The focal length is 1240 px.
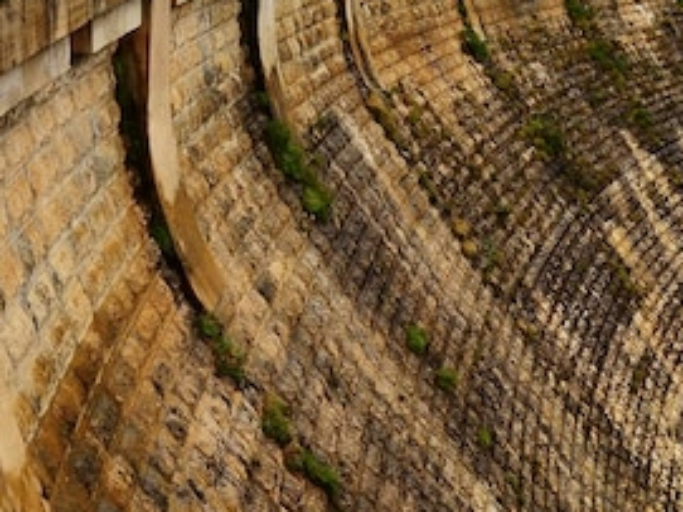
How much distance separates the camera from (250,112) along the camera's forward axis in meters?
12.7

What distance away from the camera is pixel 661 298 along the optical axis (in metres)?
20.9

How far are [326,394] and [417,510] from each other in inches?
54.5

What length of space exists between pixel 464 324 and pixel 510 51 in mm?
8127

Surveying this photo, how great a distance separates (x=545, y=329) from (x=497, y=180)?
2.62 m

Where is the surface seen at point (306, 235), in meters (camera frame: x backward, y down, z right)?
(-12.54, -0.21, -0.36)

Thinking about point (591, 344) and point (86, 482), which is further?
point (591, 344)

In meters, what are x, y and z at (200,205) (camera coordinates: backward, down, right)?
(-10.63, -0.43, -1.21)

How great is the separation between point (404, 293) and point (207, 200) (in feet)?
13.0

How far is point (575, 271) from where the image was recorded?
63.2 ft

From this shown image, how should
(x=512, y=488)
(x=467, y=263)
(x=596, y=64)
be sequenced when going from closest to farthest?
(x=512, y=488)
(x=467, y=263)
(x=596, y=64)

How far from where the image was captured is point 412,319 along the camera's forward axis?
14.0 meters

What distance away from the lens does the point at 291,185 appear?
41.9 ft

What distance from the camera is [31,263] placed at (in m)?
7.15

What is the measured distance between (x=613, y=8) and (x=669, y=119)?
9.05ft

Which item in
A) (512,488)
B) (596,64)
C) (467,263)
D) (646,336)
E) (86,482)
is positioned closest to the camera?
(86,482)

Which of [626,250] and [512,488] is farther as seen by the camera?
[626,250]

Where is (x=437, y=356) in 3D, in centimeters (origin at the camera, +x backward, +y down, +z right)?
(-1403, 112, 106)

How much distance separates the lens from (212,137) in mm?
11506

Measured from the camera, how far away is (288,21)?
14.5 meters

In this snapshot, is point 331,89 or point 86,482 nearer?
point 86,482

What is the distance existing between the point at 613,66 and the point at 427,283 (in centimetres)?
1143

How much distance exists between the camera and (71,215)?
8081mm
